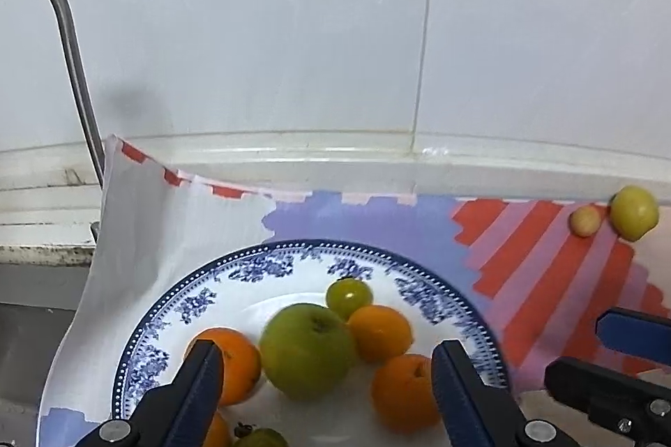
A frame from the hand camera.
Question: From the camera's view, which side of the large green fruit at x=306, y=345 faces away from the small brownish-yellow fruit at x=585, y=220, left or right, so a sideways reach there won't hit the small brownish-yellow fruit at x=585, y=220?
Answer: Left.

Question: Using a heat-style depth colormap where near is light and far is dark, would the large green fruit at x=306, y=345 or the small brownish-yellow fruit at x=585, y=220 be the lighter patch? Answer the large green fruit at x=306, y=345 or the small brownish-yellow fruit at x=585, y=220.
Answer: The large green fruit.

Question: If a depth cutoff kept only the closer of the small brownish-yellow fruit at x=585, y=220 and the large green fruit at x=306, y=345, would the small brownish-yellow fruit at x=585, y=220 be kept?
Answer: No.

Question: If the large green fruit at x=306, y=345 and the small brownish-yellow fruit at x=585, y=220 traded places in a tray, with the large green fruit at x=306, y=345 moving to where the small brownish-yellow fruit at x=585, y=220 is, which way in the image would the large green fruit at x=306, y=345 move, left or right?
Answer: Right.

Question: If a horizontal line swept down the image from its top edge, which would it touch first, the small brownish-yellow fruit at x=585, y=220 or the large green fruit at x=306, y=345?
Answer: The small brownish-yellow fruit.

